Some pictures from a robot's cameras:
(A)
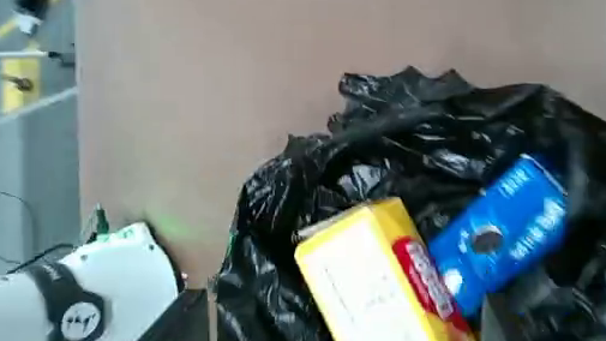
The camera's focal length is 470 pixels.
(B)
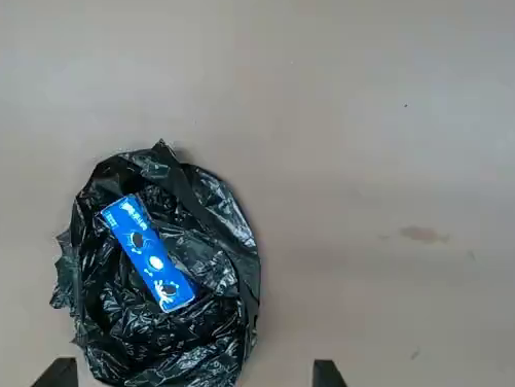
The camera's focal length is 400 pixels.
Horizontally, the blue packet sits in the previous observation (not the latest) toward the right.
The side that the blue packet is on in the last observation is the left.
